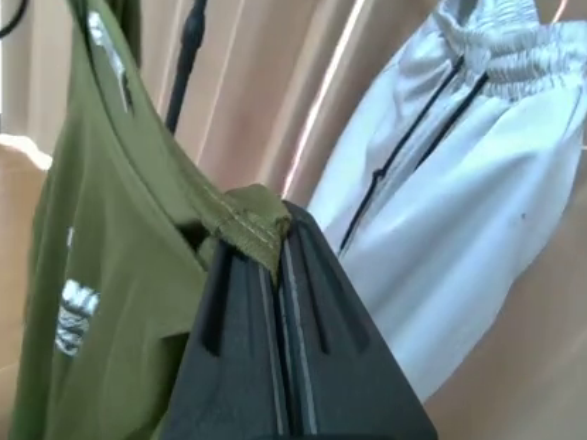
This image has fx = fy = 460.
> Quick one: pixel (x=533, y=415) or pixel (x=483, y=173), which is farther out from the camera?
Pixel (x=533, y=415)
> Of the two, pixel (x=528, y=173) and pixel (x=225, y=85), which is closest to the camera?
Pixel (x=528, y=173)
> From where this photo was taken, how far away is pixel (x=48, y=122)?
Approx. 48.2 in
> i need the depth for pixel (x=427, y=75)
Approx. 20.2 in
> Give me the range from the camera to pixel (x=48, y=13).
Approx. 41.5 in
